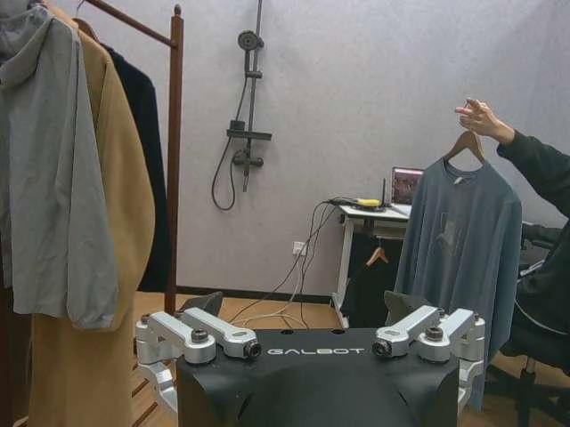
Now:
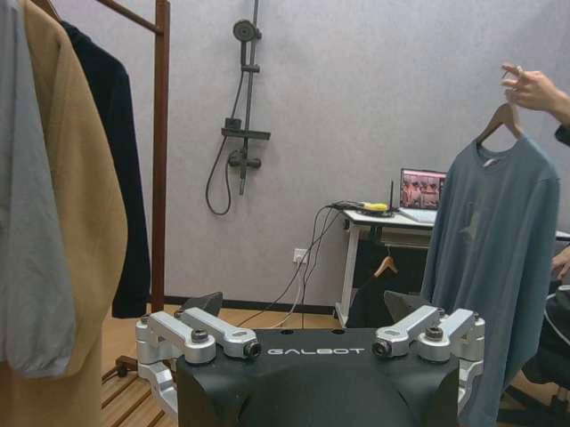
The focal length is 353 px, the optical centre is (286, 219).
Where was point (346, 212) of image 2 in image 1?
[341, 207]
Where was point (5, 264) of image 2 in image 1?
[64, 240]
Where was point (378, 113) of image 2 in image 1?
[372, 116]
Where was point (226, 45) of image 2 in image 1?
[231, 54]
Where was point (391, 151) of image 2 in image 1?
[384, 151]
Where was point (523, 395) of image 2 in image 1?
[499, 371]
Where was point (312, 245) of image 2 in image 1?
[310, 238]
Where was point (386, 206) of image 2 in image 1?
[378, 202]
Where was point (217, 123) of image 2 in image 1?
[223, 124]
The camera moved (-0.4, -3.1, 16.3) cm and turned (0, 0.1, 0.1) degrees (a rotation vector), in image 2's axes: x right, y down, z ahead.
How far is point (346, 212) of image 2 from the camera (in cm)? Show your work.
In image 1: (341, 207)
Lens distortion: small
With the camera's turn undone = (341, 207) rotated by (0, -0.1, -0.1) degrees = (340, 207)
Shift in x = 340 − 346 = -6 px, too small to triangulate
Depth by eye ≈ 184.1 cm
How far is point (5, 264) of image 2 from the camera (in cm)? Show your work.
In image 1: (64, 240)
Lens distortion: small
With the camera's turn undone = (64, 240) rotated by (0, -0.1, -0.1) degrees = (63, 240)
Shift in x = 63 − 5 = 58 px
Pixels from centre = 63 − 286 = -223 px
Depth = (focal length × move right − pixels from centre × move ahead) ÷ shift = (353 × (-0.4) − (-223) × 16.3) ÷ 58 = (-141.2 − (-3634.9)) ÷ 58 = 3493.7 ÷ 58 = 60.2 cm
